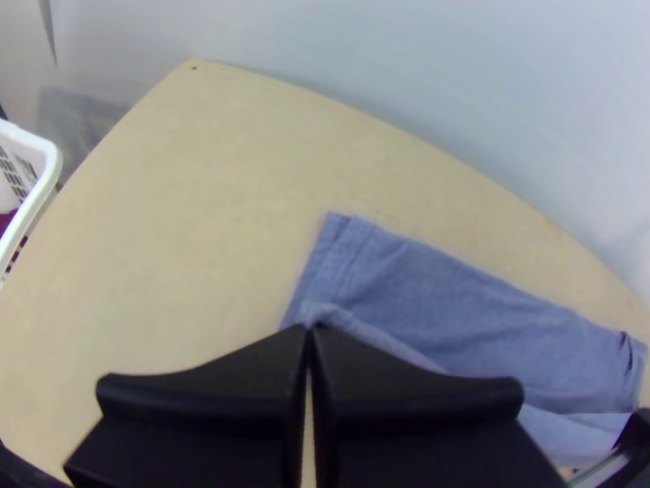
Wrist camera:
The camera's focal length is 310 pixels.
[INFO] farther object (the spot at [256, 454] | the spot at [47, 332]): The spot at [47, 332].
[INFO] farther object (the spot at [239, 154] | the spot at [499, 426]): The spot at [239, 154].
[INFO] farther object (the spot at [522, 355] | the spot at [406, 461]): The spot at [522, 355].
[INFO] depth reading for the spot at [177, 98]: 319 mm.
